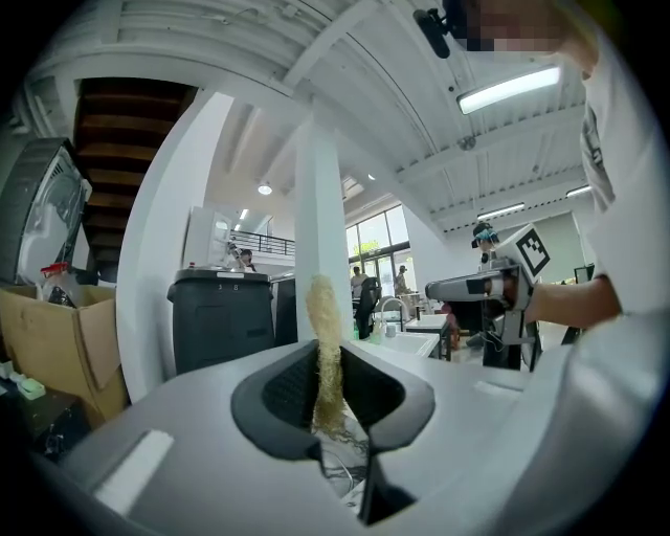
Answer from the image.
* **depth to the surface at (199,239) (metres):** 1.4
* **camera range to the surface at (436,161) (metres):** 1.7
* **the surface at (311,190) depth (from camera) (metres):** 0.9
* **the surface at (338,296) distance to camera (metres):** 0.8
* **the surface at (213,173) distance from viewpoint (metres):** 3.2
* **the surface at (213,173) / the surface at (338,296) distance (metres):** 4.7
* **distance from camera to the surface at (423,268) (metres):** 5.2
